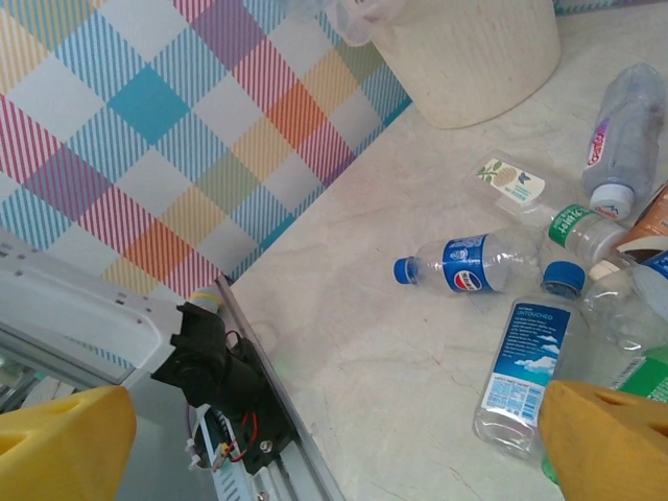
**Could you check which is nearer to the camera, the spot at 200,460 or the spot at 466,415?**
The spot at 466,415.

**How far do you reckon the spot at 574,207 is from the spot at 76,222? (in centimetres) No need to be exact.**
About 69 cm.

**From the camera's point of view, how much farther is the spot at 76,222 than the spot at 366,360? (in centimetres) No need to be exact.**
About 19 cm.

**Between the spot at 269,234 and the spot at 563,207, which is nearer the lens?**
The spot at 563,207.

**The spot at 574,207 — depth? (in centimetres) No need to be exact.**
About 37 cm.

